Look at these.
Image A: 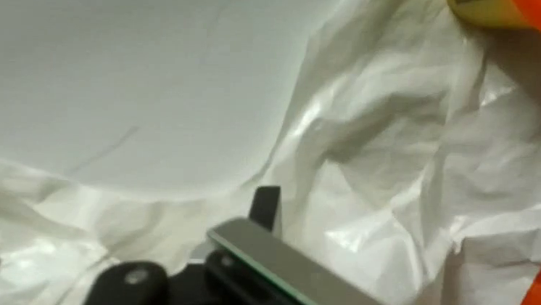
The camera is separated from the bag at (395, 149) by 189 mm.
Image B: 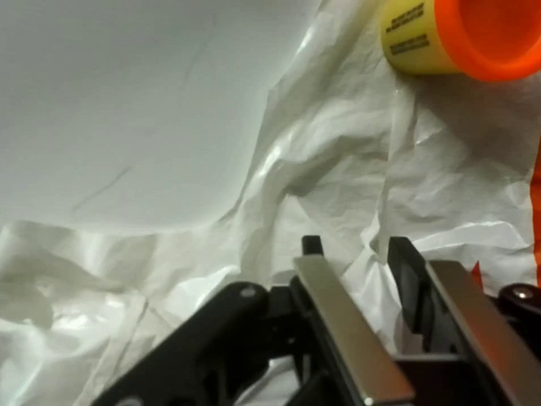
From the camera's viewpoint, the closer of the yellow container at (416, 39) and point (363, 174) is the yellow container at (416, 39).
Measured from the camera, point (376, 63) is 174 mm away.
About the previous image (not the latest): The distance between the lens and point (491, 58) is 188 mm.
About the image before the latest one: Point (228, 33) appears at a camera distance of 180 mm.
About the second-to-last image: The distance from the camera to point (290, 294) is 92 mm.
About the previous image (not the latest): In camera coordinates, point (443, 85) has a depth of 188 mm.
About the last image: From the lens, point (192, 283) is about 173 mm away.
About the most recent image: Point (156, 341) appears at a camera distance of 166 mm.
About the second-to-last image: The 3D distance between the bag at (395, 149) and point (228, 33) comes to 72 mm.
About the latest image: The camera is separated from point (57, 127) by 155 mm.
